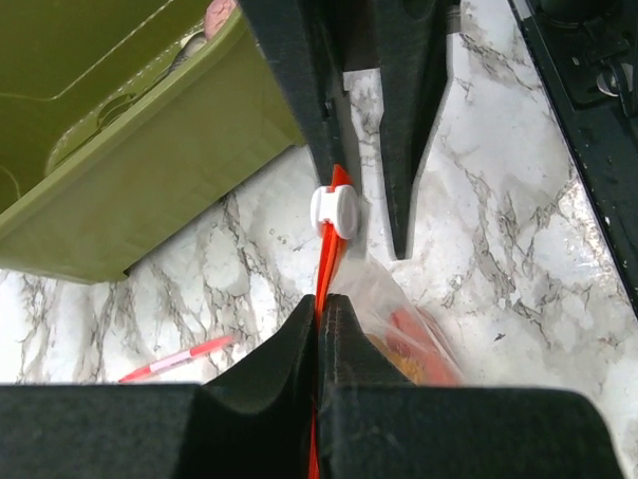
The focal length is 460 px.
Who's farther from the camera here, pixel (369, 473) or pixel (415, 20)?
Pixel (415, 20).
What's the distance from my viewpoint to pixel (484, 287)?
Roughly 0.351 m.
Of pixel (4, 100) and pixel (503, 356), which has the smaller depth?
Pixel (503, 356).
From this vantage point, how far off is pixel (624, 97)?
Roughly 0.339 m.
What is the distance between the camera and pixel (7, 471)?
Roughly 0.031 m.
